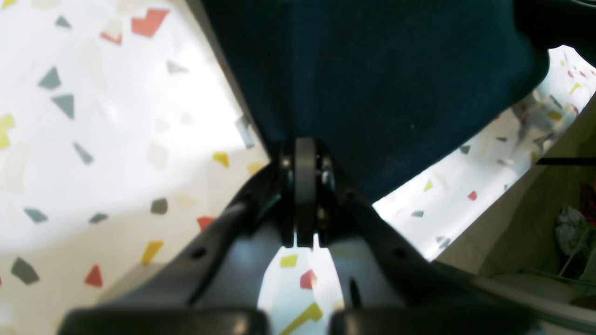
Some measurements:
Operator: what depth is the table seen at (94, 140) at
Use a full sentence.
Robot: Measured from the camera, the table seen at (94, 140) is 3.7 in away.
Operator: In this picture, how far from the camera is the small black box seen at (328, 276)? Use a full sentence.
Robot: I can't tell, because I don't see any small black box.
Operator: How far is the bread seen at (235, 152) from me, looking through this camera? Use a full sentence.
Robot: I can't see the bread here.
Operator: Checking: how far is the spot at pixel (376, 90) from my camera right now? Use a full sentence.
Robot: The camera is separated from the spot at pixel (376, 90) by 5.8 in.
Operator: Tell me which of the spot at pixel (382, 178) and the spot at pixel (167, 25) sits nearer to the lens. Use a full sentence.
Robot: Of the spot at pixel (382, 178) and the spot at pixel (167, 25), the camera is closer to the spot at pixel (167, 25).
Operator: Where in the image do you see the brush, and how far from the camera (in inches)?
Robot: The camera can't see the brush from here.
